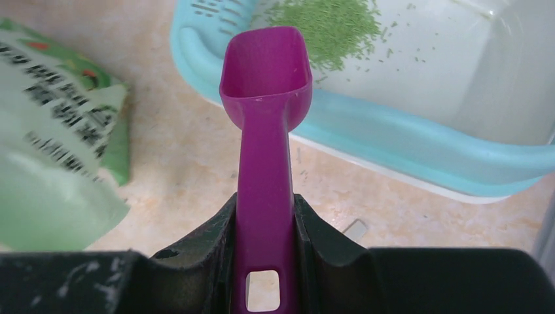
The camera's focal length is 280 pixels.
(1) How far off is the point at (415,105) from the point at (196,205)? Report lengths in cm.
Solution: about 36.3 centimetres
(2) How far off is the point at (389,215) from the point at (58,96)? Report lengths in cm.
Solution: about 43.6 centimetres
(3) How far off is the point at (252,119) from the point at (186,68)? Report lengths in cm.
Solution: about 22.6 centimetres
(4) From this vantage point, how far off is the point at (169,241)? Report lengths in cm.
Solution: about 42.7 centimetres
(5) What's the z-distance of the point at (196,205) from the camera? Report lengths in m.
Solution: about 0.428 metres
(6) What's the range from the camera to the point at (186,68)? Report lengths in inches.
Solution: about 12.9 inches
